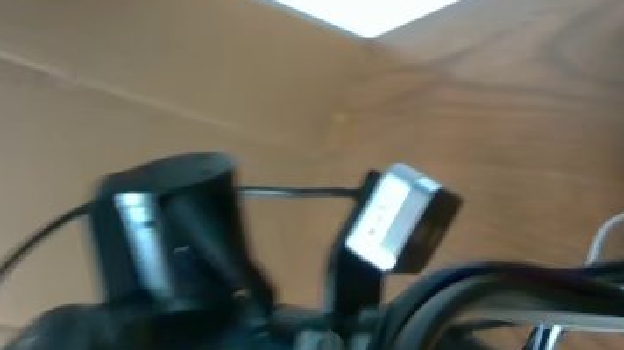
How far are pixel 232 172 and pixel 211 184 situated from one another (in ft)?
0.050

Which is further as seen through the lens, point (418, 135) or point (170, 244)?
point (418, 135)

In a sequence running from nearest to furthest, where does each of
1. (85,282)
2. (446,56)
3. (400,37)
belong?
(446,56) → (400,37) → (85,282)

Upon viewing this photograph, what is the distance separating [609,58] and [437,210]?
0.276 metres

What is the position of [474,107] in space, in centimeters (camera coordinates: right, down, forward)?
(17.2, -7.1, 59.1)

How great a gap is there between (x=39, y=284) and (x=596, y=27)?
83.3 centimetres

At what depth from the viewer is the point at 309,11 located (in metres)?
0.945

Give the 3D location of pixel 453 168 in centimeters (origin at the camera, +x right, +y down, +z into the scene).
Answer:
(15.0, -0.7, 59.4)

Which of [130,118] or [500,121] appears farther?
[130,118]

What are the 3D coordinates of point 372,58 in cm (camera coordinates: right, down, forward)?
(10.1, -19.1, 93.1)

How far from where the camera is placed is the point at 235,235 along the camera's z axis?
0.856 feet

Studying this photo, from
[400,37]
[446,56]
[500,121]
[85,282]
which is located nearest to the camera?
[500,121]

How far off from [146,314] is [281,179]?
70.4cm

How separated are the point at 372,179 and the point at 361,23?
0.724m

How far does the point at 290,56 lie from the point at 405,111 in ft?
0.916

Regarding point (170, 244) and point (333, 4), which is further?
point (333, 4)

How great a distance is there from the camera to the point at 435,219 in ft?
0.788

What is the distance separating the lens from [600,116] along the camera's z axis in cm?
41.3

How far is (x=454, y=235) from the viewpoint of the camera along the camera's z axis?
554 millimetres

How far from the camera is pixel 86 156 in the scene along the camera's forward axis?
2.876ft

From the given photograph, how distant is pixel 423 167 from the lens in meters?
0.660

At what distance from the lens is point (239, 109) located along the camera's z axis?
3.063 ft

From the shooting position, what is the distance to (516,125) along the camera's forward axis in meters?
0.511
